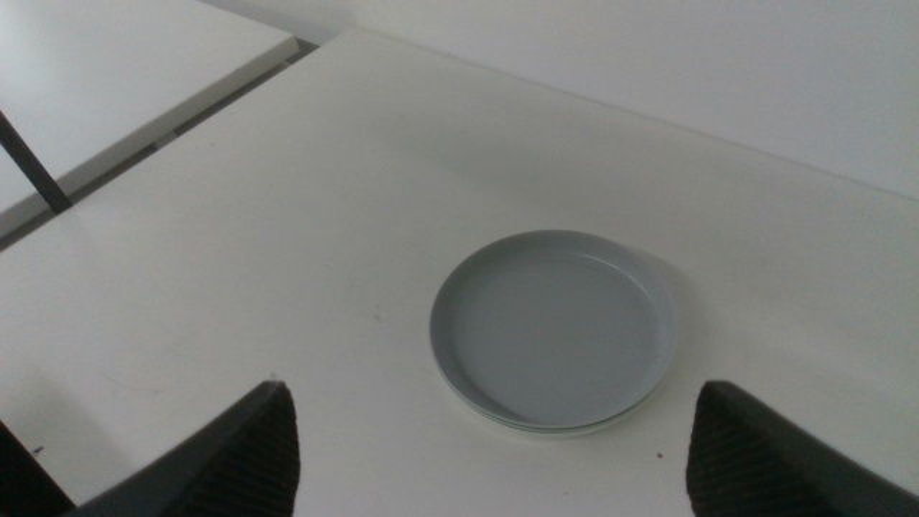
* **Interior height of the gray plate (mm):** 14
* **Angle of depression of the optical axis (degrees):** 46
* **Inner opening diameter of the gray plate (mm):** 177
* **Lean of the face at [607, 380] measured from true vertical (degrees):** 90
